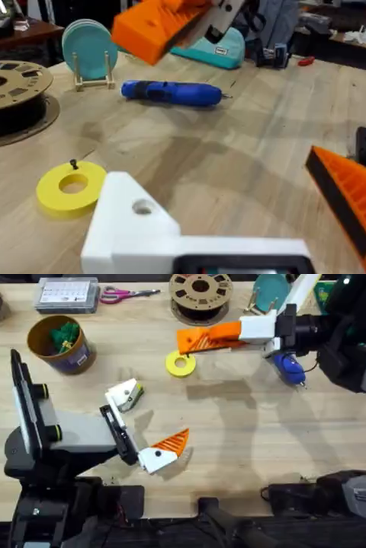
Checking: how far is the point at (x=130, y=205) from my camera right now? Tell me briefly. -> Its depth is about 12.8 cm.
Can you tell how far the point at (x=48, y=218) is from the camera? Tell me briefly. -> About 33.0 cm from the camera.
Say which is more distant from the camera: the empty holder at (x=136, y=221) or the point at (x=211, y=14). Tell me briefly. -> The point at (x=211, y=14) is further away.
